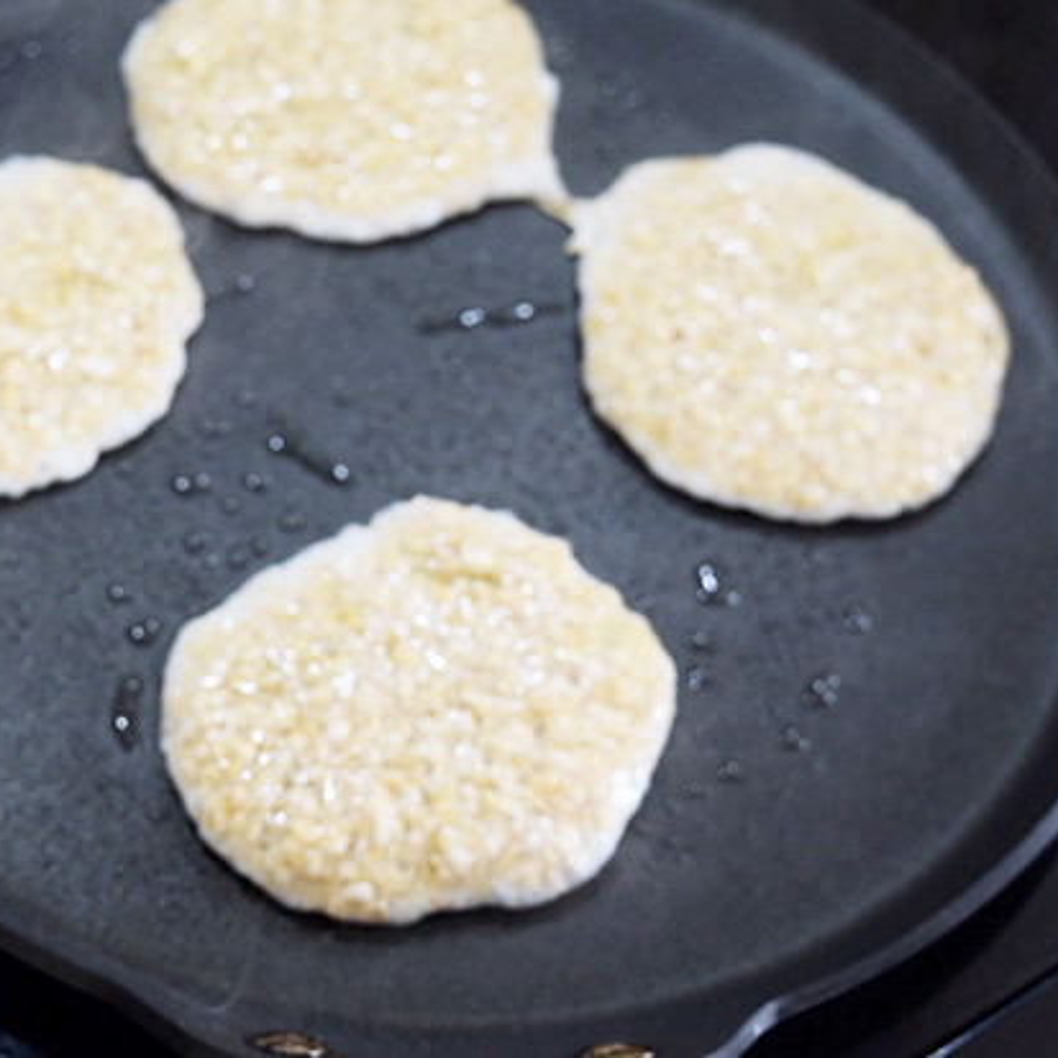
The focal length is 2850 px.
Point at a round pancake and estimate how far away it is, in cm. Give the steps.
Position in the image: (416, 718)
Edges: (165, 749), (672, 687)
Size in the image = √((672 - 165)² + (749 - 687)²) = 511 px
Actual size ≈ 8.7 cm
Distance from the camera = focal length · actual size / size in the image = 2850 · 8.7 / 511 = 48.5 cm
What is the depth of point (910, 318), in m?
0.546
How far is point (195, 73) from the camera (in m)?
0.554
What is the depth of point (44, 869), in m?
0.470
